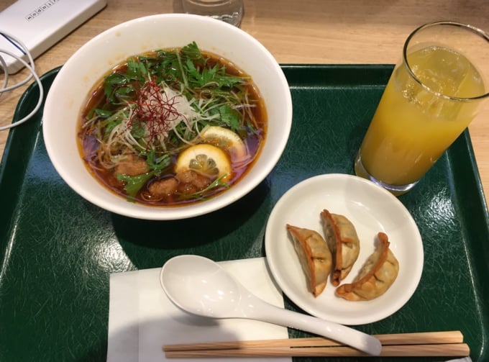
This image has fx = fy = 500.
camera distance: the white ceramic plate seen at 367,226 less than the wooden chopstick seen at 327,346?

nope

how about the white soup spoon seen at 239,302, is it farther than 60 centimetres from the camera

nope

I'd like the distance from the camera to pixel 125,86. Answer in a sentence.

From the lens, pixel 125,86 is about 42.1 centimetres away.

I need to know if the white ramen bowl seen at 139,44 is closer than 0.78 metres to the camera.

yep

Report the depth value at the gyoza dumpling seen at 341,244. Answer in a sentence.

The gyoza dumpling seen at 341,244 is at a depth of 37.6 centimetres.

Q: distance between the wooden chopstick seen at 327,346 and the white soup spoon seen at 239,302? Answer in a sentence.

In the real scene, the wooden chopstick seen at 327,346 and the white soup spoon seen at 239,302 are separated by 6.9 centimetres, point to point.

